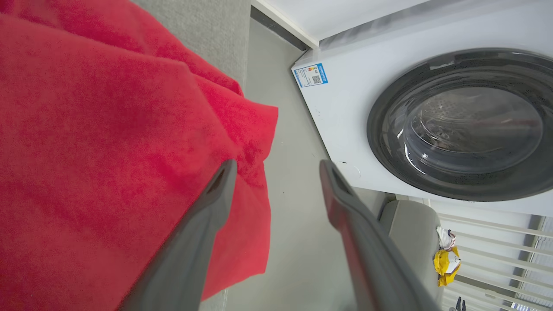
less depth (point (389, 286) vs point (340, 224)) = Point (389, 286).
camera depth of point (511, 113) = 42 cm.
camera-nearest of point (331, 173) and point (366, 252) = Point (366, 252).
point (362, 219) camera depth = 7 cm.
